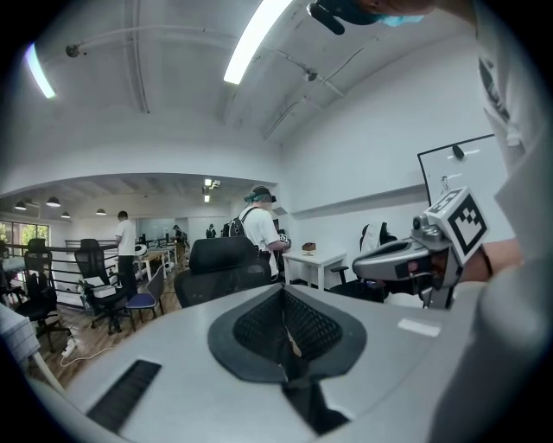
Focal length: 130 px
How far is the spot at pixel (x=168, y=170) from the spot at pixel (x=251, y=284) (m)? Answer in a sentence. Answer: It comes to 2.24 meters.
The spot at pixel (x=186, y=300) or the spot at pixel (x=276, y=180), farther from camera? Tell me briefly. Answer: Farther: the spot at pixel (x=276, y=180)
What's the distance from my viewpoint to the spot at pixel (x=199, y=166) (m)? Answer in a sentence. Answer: It's about 1.94 meters away.
